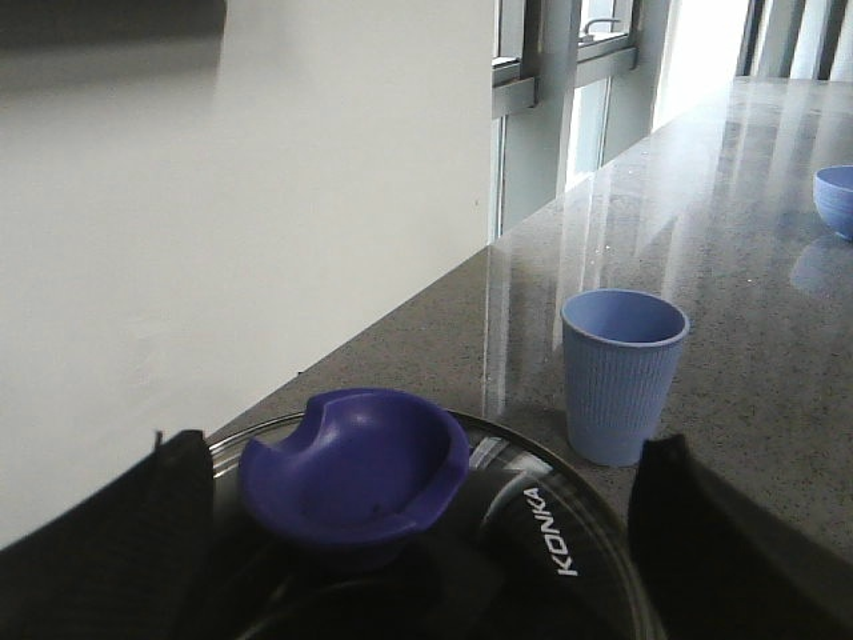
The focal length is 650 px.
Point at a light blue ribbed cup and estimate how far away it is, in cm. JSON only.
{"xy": [620, 374], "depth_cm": 42.7}
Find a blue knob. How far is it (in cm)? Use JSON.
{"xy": [353, 468], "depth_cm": 18.3}
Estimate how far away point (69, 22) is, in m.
0.350
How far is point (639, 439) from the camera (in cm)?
45.4
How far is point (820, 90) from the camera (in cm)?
196.1
